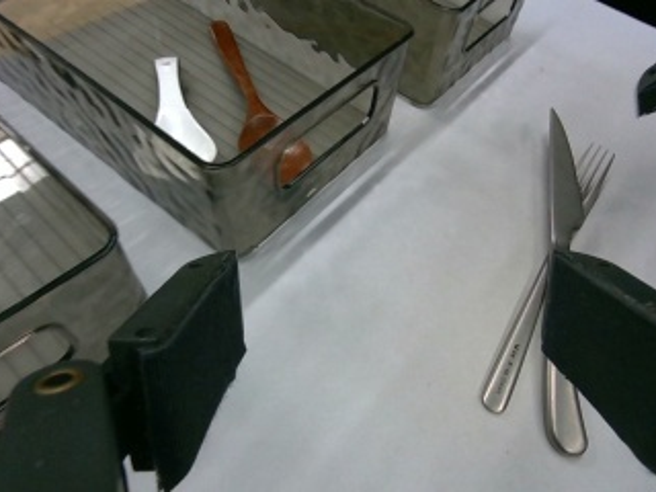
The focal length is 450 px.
From the lens, the spot at pixel [257, 470] is about 7.6 inches away.
Between the knife at [558, 193] and the spot at pixel [388, 337], the distance is 5.9 inches.
Of the spot at pixel [132, 27] and the knife at [558, 193], the one in front from the camera's view is the knife at [558, 193].
Between the spot at pixel [425, 283] and the spot at pixel [199, 197], the one closer to the camera is the spot at pixel [199, 197].
As far as I can tell, the spot at pixel [408, 288] is 9.7 inches from the camera.
Comparing the spot at pixel [388, 337] and the spot at pixel [484, 208], the more distant object is the spot at pixel [484, 208].
